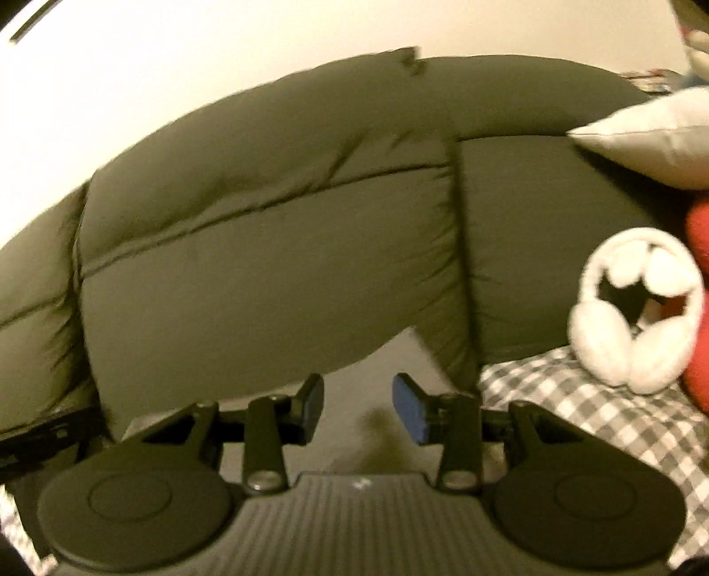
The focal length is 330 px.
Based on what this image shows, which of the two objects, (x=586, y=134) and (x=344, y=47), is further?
(x=344, y=47)

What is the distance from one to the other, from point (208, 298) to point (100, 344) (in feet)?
0.490

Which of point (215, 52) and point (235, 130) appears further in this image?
point (215, 52)

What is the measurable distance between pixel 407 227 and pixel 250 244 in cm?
14.6

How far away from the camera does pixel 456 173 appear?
0.329m

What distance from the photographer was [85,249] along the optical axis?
0.861 feet

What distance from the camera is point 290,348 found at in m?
0.291

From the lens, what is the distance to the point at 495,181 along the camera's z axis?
0.331m

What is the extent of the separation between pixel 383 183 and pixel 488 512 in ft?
0.957

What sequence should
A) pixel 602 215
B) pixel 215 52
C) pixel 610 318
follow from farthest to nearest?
1. pixel 215 52
2. pixel 602 215
3. pixel 610 318

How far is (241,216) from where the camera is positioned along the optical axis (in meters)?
0.281

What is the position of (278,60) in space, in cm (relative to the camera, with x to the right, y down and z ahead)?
(-14.3, -41.8, 43.4)

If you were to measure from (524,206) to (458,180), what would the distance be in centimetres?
8.1

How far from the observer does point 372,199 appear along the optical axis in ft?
0.966

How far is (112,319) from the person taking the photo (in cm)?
27.0

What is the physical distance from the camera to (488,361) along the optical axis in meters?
0.345

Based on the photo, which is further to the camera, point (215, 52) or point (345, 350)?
point (215, 52)

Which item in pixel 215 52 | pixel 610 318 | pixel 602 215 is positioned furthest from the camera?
pixel 215 52

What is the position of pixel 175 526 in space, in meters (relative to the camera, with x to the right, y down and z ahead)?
(-0.030, 0.036, 0.038)

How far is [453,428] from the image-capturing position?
0.076m

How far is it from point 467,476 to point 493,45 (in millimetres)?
702

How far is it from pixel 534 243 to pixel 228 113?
347mm

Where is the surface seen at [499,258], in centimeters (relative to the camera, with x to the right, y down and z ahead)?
(15.1, -5.3, 34.1)
